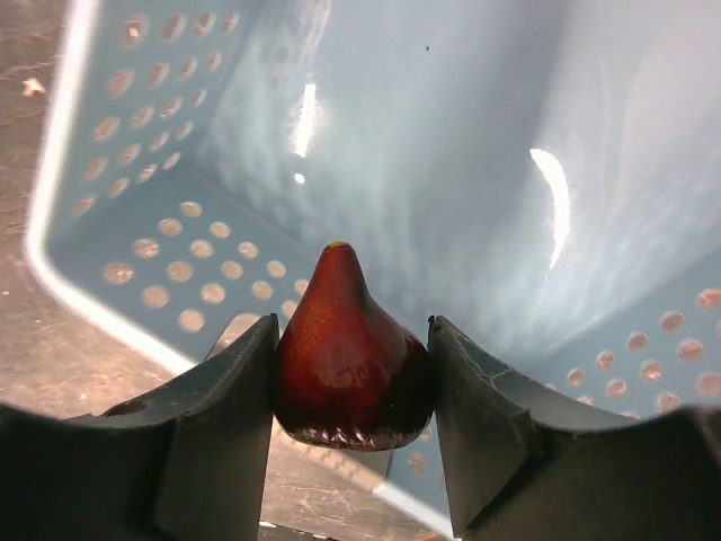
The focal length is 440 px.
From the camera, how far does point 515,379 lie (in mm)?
92

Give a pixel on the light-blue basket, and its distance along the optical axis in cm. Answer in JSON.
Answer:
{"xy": [450, 135], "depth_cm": 17.1}

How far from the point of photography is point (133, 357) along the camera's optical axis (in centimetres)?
29.2

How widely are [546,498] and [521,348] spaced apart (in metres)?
0.167

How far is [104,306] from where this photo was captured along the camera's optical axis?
0.462 feet

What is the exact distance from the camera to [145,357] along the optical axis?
0.290 m

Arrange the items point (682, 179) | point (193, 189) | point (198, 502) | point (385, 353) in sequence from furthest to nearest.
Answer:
point (193, 189) → point (682, 179) → point (385, 353) → point (198, 502)

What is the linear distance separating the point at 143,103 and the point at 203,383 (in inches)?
3.69

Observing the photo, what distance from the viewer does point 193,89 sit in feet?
0.521

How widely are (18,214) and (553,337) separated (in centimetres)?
29.4

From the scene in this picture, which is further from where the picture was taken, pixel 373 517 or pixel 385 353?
pixel 373 517

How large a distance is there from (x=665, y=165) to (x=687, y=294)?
0.177 ft

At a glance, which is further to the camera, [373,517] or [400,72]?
[373,517]

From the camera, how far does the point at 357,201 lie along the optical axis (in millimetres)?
194

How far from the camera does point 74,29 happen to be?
95mm

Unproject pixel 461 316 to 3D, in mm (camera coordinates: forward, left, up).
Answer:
(216, -49, -22)

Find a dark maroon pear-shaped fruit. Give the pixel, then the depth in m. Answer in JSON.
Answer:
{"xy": [352, 355], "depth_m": 0.114}

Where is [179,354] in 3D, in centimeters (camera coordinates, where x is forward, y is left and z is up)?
(14.7, 6.1, -2.8)

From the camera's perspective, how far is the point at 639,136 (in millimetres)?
156
